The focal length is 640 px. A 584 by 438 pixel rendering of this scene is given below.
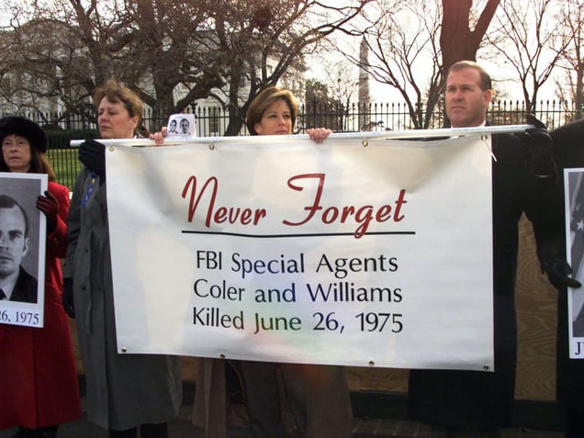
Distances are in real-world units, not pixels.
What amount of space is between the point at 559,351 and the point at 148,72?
12.4 meters

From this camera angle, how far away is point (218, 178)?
9.62 ft

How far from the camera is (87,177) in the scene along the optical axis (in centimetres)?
325

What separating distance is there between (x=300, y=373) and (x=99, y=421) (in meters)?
0.98

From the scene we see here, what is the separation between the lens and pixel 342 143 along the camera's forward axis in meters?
2.75

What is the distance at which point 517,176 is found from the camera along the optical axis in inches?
105

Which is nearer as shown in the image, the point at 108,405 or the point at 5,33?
the point at 108,405

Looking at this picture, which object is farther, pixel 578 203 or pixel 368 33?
pixel 368 33

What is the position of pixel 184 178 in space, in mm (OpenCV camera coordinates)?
(-496, -186, 2983)

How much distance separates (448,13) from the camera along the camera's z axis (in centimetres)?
1193

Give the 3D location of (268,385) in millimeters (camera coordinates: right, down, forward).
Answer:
(-111, 796, 3083)

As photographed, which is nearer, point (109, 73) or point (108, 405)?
point (108, 405)

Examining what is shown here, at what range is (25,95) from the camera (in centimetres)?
1535

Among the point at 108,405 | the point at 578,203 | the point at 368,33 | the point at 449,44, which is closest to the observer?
the point at 578,203

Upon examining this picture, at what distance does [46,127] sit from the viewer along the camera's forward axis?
47.9ft

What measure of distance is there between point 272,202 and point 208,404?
3.42 feet

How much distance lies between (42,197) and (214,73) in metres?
11.0

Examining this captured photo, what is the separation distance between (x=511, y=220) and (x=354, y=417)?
2120mm

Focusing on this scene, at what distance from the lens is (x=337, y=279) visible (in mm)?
2760

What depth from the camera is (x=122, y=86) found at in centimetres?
330

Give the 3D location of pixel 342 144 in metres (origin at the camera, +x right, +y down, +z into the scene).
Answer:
(0.22, -0.32, 2.76)

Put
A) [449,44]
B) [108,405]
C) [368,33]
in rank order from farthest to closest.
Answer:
[368,33], [449,44], [108,405]

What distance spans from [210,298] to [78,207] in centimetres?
85
